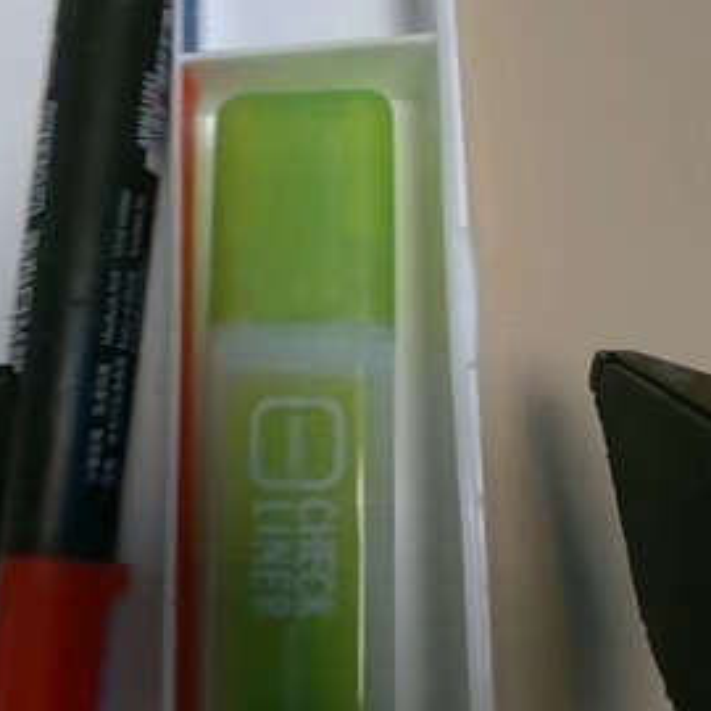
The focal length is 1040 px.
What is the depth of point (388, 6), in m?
0.159
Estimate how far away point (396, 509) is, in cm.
13.6
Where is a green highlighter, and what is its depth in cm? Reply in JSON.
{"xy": [298, 525], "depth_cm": 13.1}
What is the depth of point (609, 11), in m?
0.156
